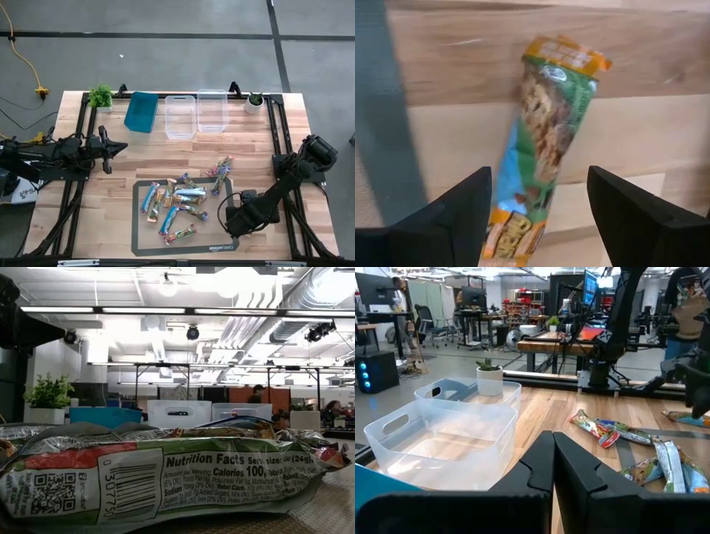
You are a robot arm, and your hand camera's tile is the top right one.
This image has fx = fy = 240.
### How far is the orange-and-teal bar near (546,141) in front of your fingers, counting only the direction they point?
0.007 m

